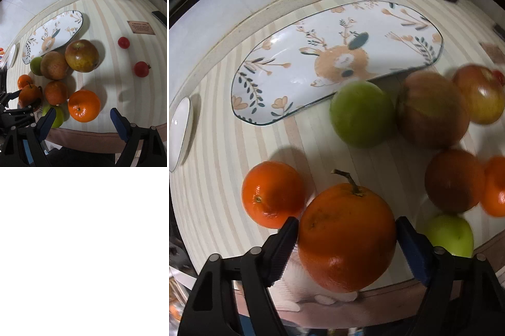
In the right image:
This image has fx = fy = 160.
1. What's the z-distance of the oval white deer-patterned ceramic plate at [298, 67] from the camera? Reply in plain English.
By my estimate, the oval white deer-patterned ceramic plate at [298, 67] is 0.156 m from the camera.
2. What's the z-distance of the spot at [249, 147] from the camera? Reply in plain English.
By my estimate, the spot at [249, 147] is 0.173 m from the camera.
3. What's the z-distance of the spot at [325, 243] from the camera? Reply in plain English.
By my estimate, the spot at [325, 243] is 0.083 m from the camera.
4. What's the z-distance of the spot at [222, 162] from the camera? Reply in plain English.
By my estimate, the spot at [222, 162] is 0.186 m from the camera.
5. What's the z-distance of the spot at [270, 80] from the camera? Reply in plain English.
By my estimate, the spot at [270, 80] is 0.164 m from the camera.
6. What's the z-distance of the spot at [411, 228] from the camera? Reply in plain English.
By my estimate, the spot at [411, 228] is 0.087 m from the camera.
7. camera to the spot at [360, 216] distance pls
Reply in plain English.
The depth of the spot at [360, 216] is 0.088 m.
